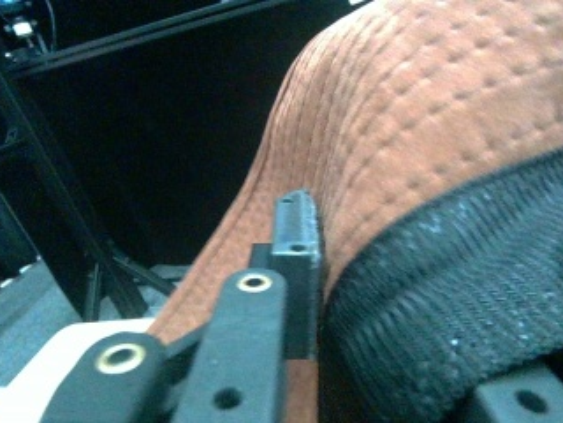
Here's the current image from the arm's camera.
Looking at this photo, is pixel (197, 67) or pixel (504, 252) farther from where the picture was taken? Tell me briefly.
Probably pixel (197, 67).
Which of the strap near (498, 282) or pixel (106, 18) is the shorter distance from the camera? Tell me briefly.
the strap near (498, 282)
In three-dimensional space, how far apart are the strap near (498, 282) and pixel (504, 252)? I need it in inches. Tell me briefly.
About 0.2 inches, straight-line.
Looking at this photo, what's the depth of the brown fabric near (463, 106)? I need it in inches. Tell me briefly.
About 3.0 inches.
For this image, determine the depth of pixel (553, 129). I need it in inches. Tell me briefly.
Roughly 2.8 inches.
